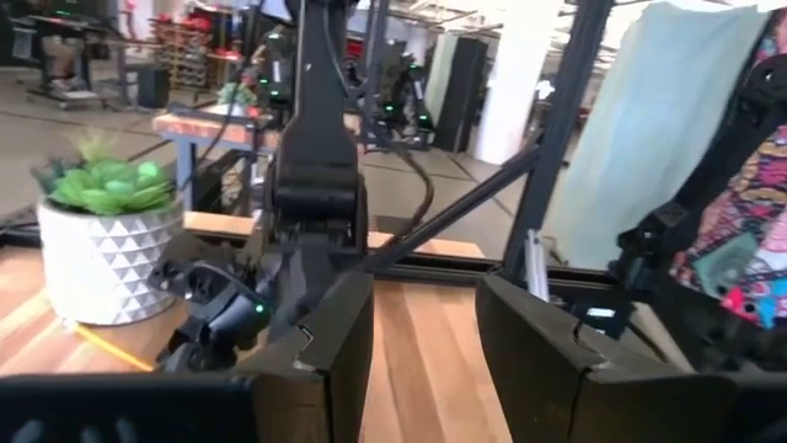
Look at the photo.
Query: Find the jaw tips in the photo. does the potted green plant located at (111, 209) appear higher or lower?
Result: In the photo, the potted green plant located at (111, 209) appears higher than the jaw tips.
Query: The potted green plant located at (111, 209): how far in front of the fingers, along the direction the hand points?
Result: Approximately 26.7 centimetres.
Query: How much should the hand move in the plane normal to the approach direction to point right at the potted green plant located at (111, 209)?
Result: Go 28.7 centimetres to the left and 6.1 centimetres down.
